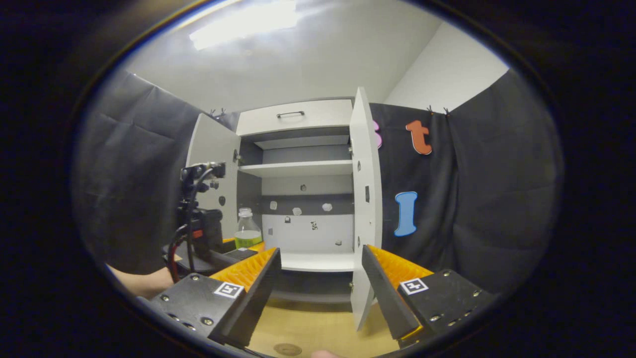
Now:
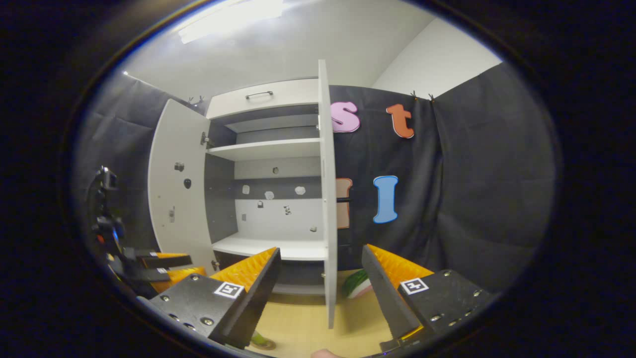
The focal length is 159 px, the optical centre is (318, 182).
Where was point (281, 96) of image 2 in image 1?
[313, 117]
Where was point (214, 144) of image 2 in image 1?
[245, 162]
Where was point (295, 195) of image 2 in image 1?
[322, 211]
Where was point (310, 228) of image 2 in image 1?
[336, 242]
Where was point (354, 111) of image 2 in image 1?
[376, 130]
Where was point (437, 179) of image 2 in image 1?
[453, 192]
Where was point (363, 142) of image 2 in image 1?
[385, 160]
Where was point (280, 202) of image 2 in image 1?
[307, 218]
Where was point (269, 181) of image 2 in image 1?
[297, 198]
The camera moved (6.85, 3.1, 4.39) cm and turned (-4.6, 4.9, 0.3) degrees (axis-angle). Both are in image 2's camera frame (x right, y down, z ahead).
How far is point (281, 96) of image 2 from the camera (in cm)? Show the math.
In image 1: (313, 117)
Lens distortion: too large to triangulate
Depth ~ 51.3 cm
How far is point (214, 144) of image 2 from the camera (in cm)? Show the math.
In image 1: (245, 162)
Lens distortion: too large to triangulate
Depth ~ 56.5 cm
